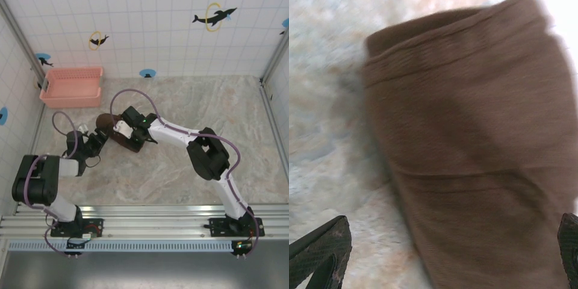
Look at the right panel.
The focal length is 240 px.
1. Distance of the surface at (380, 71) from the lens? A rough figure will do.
Roughly 10 centimetres from the viewpoint.
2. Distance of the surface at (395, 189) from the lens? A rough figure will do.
Roughly 16 centimetres from the viewpoint.
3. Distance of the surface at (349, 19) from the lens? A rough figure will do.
Roughly 15 centimetres from the viewpoint.
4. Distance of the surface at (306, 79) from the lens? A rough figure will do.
Roughly 12 centimetres from the viewpoint.
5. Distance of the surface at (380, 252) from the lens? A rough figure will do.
Roughly 15 centimetres from the viewpoint.
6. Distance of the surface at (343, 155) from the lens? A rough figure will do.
Roughly 13 centimetres from the viewpoint.
